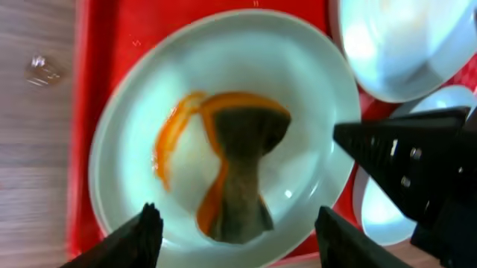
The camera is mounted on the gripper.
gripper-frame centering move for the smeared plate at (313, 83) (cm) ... right 5.4; up 2.9
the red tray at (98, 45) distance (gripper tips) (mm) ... 109
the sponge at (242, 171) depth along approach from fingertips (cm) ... 5.7
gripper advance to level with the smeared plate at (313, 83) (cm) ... 10.2
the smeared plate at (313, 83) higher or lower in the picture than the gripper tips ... higher
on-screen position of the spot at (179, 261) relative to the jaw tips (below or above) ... below
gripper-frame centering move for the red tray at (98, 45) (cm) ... left 7.1; up 6.0
